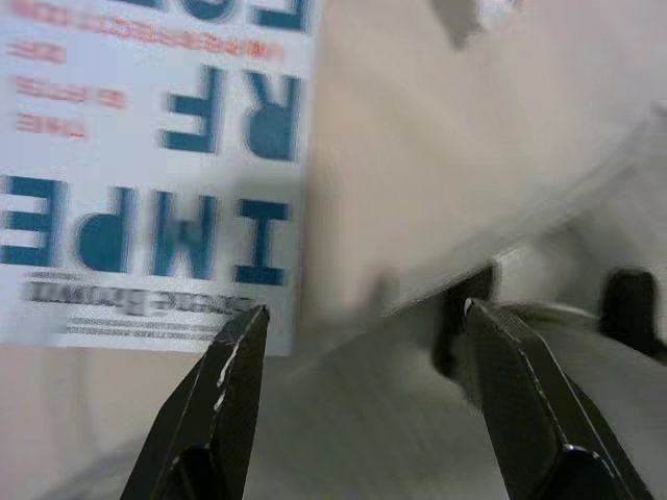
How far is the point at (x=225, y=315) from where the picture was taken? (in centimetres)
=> 20.5
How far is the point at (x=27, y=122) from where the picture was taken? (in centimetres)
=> 19.5
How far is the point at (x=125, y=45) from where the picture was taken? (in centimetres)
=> 19.8
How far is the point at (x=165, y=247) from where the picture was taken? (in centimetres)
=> 20.1
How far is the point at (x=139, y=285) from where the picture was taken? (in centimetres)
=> 19.7
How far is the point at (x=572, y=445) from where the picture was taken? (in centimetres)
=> 6.5
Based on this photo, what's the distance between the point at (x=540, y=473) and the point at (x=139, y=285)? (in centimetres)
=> 18.0
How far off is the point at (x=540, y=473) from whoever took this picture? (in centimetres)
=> 7.2
